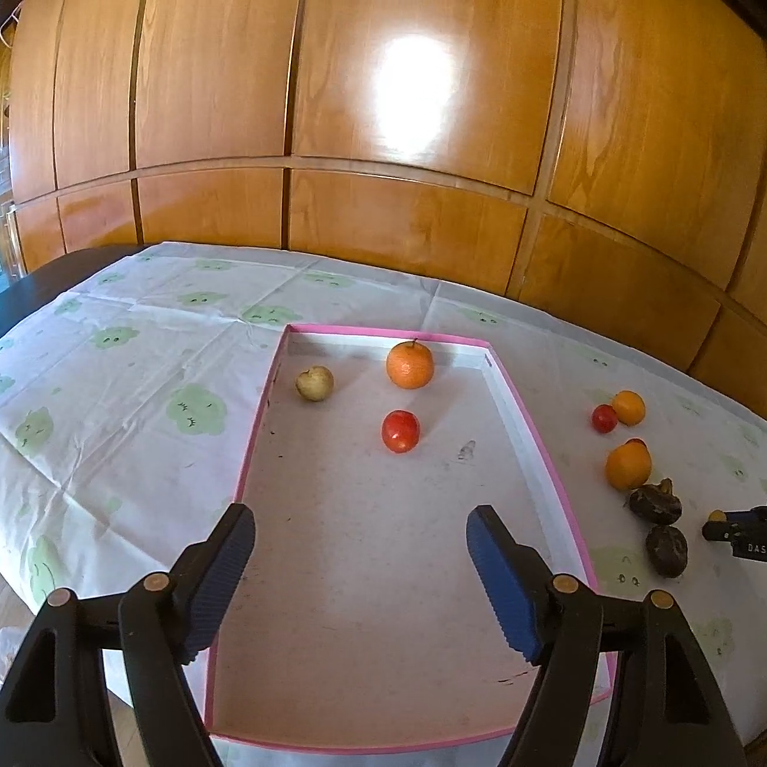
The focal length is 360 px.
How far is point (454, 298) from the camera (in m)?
0.457
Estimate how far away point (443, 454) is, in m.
0.248
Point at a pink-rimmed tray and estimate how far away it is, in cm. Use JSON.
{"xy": [540, 458], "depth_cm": 22.0}
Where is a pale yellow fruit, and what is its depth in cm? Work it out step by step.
Pixel: (314, 383)
Edges: (298, 392), (333, 375)
Apparent size = sqrt((333 - 298)^2 + (392 - 375)^2) = 39 px
Real size: about 2.8 cm
Depth = focal length * real size / apparent size = 360 * 2.8 / 39 = 25.8 cm
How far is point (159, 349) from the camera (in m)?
0.317
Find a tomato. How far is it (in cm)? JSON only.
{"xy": [399, 431], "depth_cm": 23.1}
